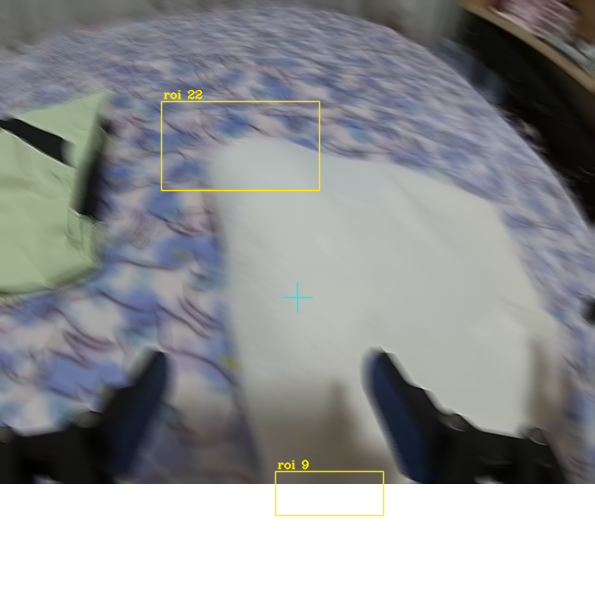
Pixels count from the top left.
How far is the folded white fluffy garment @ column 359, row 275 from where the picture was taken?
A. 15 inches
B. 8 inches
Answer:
B
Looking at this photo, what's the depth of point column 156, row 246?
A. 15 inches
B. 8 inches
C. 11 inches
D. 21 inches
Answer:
C
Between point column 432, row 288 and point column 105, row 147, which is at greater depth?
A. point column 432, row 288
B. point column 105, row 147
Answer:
B
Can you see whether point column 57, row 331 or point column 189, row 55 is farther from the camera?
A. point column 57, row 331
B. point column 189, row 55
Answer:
B
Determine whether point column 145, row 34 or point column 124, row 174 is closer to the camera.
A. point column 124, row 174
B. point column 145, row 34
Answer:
A
